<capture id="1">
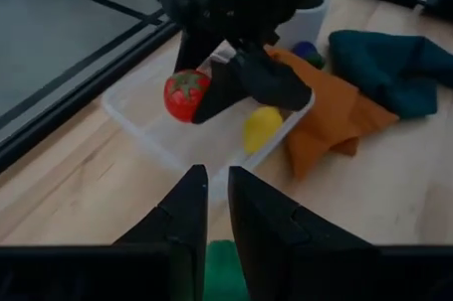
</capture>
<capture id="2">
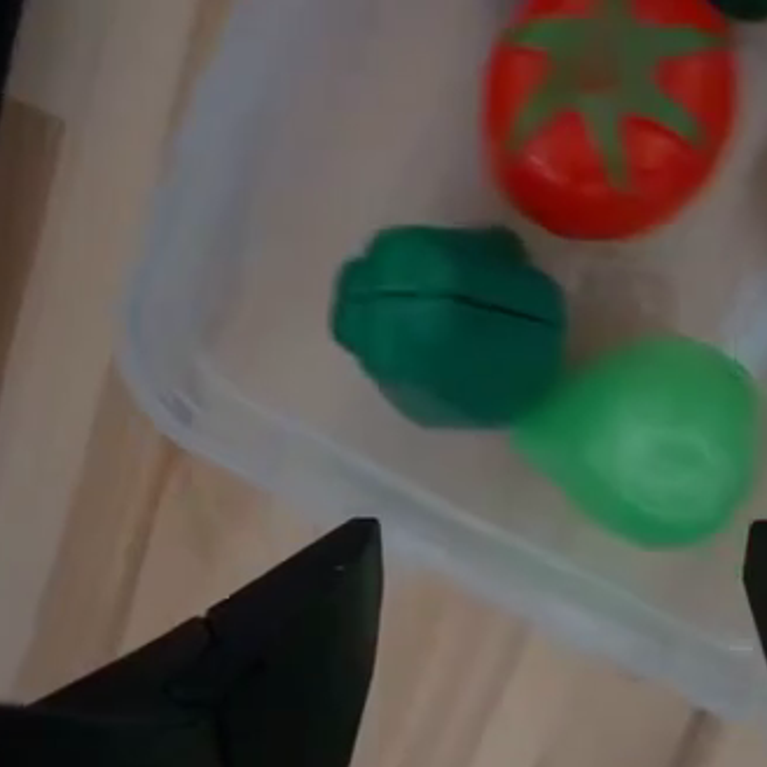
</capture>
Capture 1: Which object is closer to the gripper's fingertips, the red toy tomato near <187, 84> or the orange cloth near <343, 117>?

the red toy tomato

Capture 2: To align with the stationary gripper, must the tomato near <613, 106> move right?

no

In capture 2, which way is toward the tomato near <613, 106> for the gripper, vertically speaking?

up

